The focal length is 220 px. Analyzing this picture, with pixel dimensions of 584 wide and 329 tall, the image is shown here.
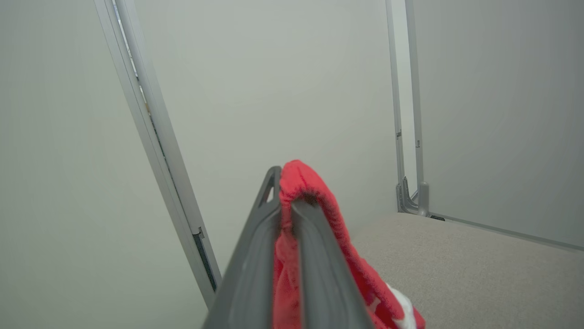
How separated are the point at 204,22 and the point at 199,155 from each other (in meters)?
0.270

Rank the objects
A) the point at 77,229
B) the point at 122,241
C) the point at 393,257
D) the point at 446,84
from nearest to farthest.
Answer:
the point at 77,229 < the point at 122,241 < the point at 393,257 < the point at 446,84

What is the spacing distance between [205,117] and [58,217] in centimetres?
30.3

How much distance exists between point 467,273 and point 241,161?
0.522m

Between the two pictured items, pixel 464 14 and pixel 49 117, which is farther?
pixel 464 14

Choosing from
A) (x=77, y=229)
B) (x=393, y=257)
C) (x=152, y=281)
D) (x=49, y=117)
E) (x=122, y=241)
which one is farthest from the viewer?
(x=393, y=257)

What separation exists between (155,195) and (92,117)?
17.6 centimetres

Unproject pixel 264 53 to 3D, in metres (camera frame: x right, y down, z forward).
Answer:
(-0.064, -0.241, 0.514)

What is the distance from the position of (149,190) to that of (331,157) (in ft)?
1.569

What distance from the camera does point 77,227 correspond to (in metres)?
0.377

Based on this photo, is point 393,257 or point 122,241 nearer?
point 122,241

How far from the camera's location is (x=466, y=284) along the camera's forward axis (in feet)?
1.329

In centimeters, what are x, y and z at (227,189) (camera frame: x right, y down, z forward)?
(-14.8, 7.4, 51.4)

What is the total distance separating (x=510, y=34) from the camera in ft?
1.739

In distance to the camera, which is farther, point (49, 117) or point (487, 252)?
point (487, 252)

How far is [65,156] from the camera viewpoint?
35.3 centimetres

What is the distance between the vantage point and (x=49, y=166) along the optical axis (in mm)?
342

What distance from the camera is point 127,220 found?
0.417 metres

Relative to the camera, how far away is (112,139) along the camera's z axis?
389mm

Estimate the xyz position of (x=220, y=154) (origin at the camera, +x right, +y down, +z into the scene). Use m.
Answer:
(-0.158, -0.007, 0.489)

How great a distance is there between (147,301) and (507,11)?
1.080 meters

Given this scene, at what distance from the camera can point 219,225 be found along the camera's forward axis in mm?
519

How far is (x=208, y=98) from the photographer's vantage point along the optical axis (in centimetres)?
46.0
